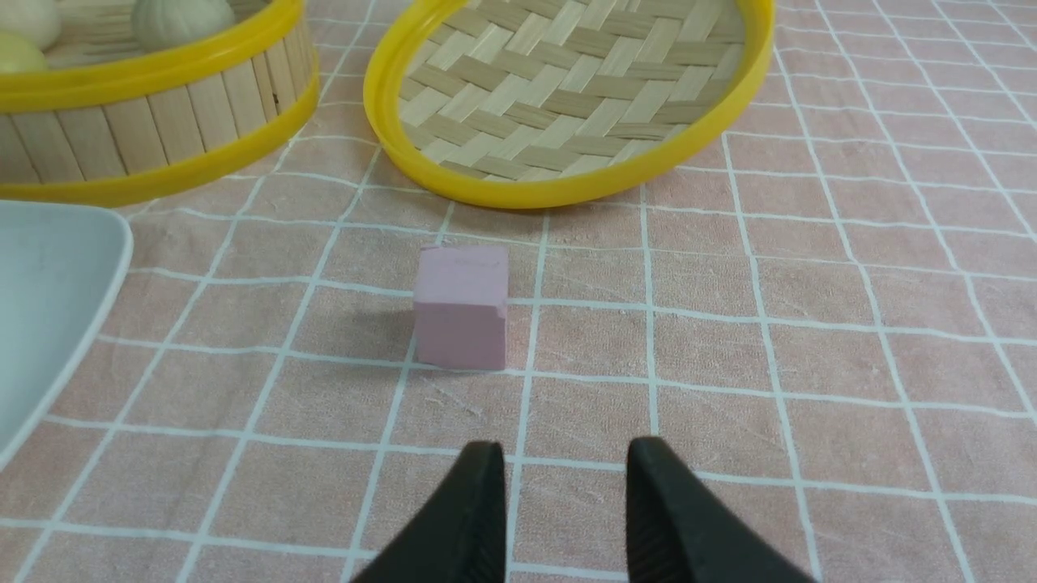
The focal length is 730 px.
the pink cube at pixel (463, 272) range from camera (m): 0.28
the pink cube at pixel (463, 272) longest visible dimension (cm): 5
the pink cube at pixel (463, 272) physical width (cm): 3
